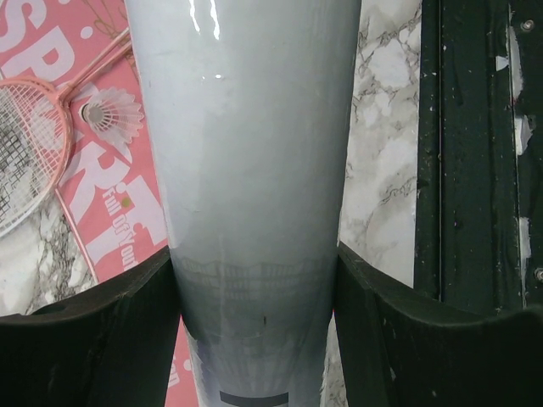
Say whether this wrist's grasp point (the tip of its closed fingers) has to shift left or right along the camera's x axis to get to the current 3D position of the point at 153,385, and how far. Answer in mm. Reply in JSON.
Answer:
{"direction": "left", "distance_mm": 31}

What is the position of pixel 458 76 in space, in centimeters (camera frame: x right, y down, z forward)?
(18.7, -13.2, 33.2)

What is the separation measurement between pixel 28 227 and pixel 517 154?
55.4 centimetres

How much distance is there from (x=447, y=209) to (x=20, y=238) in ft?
1.634

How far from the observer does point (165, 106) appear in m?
0.083

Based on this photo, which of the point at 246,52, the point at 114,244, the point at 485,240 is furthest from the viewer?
the point at 114,244

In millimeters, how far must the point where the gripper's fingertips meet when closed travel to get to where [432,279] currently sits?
219

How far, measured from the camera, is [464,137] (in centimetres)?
31.9

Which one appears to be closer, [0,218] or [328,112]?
[328,112]

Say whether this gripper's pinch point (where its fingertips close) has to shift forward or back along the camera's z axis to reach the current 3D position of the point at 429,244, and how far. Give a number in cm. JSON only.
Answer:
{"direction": "forward", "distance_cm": 15.8}

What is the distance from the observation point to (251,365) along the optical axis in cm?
11.1

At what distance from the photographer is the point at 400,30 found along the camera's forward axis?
14.00 inches

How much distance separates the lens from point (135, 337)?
0.090 m

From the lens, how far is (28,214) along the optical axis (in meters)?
0.386

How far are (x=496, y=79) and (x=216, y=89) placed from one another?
0.351 m

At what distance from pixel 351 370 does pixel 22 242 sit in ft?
1.513

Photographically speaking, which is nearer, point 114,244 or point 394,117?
point 394,117

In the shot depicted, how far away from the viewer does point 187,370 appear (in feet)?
1.041

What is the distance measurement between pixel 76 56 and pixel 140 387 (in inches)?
19.32

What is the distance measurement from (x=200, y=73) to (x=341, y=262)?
3.11 inches

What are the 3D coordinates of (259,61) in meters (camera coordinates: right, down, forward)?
(-0.003, -0.033, 0.074)

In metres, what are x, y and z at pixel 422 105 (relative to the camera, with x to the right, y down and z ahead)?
(0.150, -0.103, 0.335)

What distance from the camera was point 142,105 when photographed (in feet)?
1.314

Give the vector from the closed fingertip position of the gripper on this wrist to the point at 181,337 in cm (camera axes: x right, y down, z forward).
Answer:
(-8.5, 10.9, 17.8)

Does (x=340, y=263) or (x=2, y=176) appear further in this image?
(x=2, y=176)

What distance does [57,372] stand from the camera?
2.35 inches

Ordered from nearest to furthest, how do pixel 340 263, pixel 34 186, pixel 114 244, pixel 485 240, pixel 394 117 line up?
pixel 340 263, pixel 485 240, pixel 394 117, pixel 114 244, pixel 34 186
